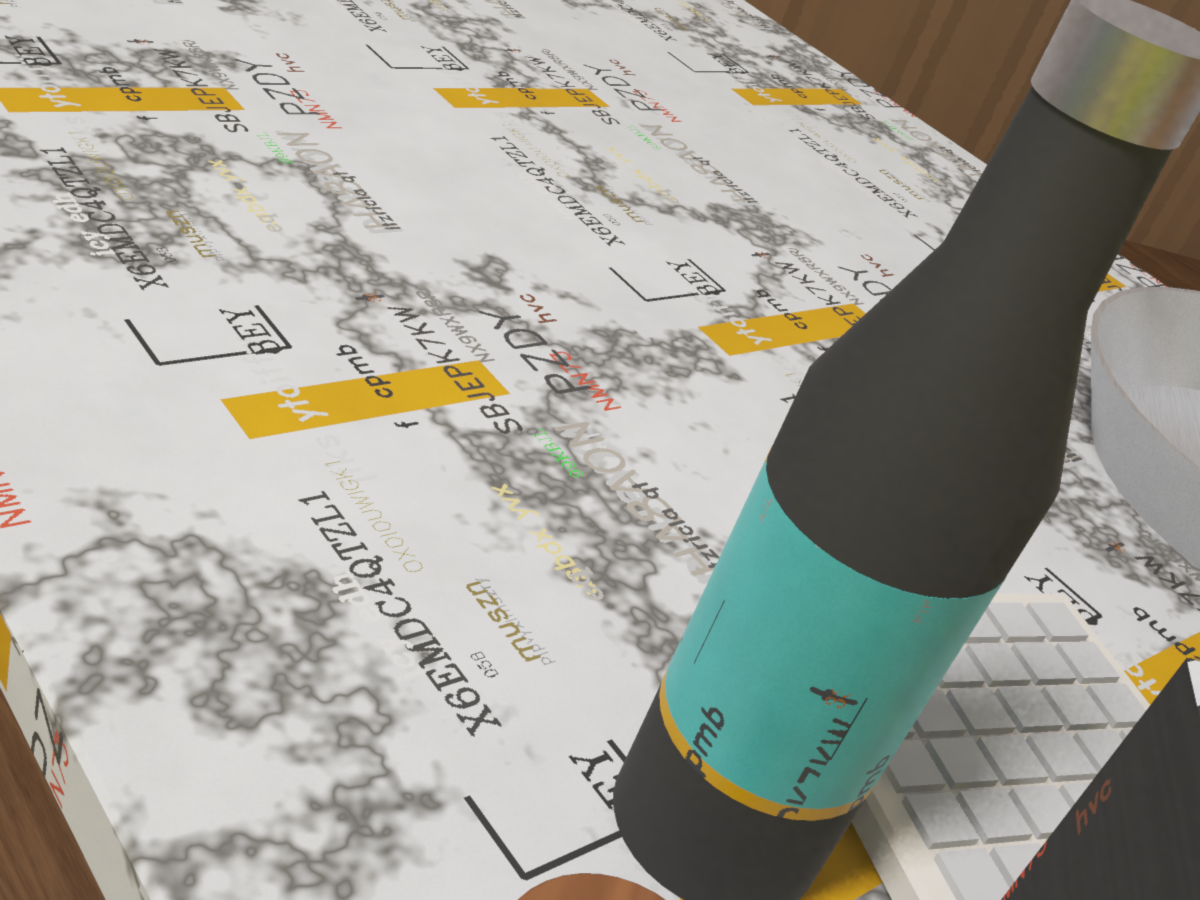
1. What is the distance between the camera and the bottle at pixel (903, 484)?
278 mm
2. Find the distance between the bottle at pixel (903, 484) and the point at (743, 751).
84 mm
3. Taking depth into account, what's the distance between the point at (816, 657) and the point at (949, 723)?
130 mm
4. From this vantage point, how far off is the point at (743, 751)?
325 mm
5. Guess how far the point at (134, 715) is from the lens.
349 mm
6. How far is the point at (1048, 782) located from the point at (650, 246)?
328 mm
